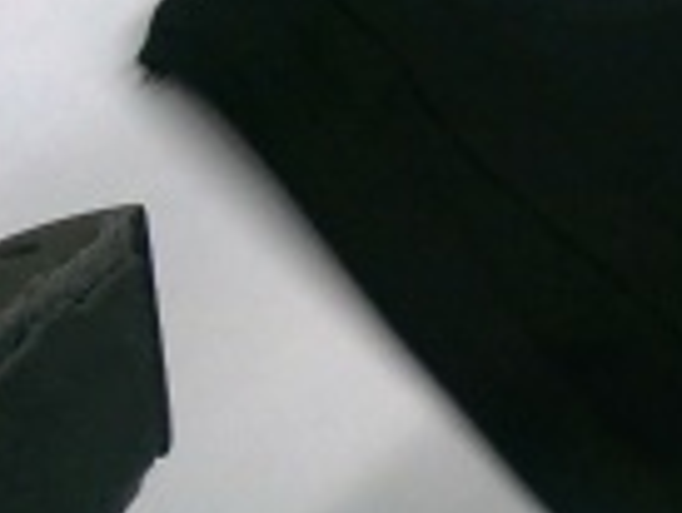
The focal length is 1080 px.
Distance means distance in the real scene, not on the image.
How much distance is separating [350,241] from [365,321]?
14 millimetres

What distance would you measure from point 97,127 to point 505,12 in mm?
78

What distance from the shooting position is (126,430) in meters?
0.09

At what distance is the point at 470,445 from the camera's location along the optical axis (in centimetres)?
17.5

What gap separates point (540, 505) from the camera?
170 mm

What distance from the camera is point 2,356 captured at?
7.4 cm

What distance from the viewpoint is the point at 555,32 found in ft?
0.69

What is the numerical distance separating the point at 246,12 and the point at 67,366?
13.5cm

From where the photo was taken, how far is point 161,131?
7.81 inches

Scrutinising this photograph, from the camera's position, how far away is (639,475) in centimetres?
17.1

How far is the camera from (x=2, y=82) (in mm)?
201

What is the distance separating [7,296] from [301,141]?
119 mm

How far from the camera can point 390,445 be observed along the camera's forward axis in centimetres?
17.5

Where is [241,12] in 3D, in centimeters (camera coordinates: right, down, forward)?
(-1.7, -4.5, 20.4)

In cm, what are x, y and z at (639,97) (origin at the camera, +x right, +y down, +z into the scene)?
(5.8, -3.1, 20.5)

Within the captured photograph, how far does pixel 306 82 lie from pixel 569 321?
64 mm

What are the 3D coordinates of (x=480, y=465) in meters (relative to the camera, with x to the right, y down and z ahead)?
(0.022, 0.033, 0.173)
